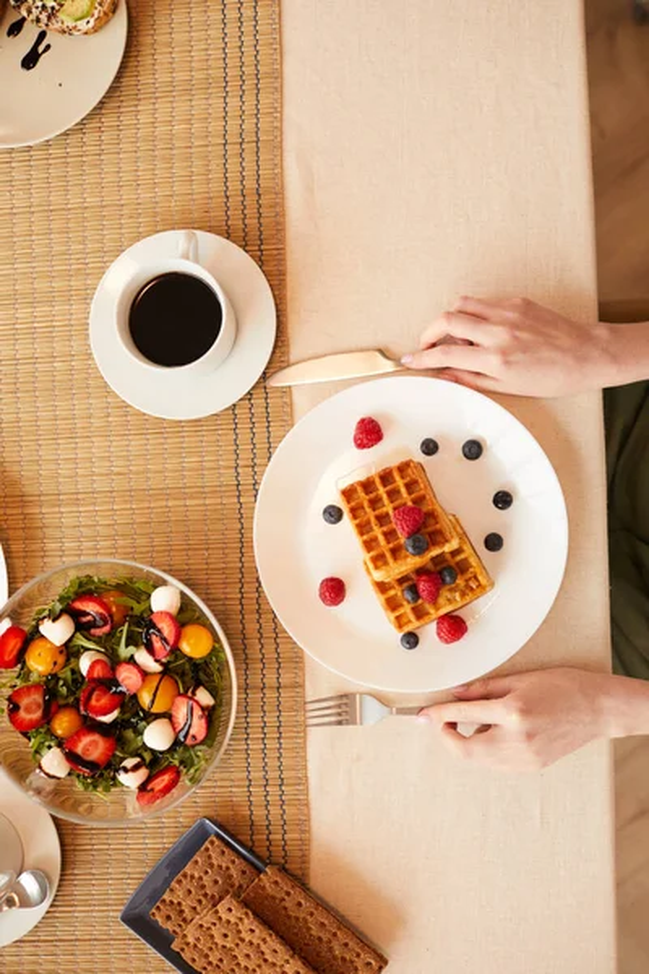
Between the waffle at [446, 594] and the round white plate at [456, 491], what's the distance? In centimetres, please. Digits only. 8.9
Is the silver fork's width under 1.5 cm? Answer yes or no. no
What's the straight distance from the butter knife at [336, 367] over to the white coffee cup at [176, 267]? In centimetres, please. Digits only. 15.9
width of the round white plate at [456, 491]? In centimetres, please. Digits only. 26.1
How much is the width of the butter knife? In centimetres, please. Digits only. 2.1
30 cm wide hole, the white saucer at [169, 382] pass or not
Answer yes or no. yes
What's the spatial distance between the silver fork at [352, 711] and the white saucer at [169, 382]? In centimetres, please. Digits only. 32.0
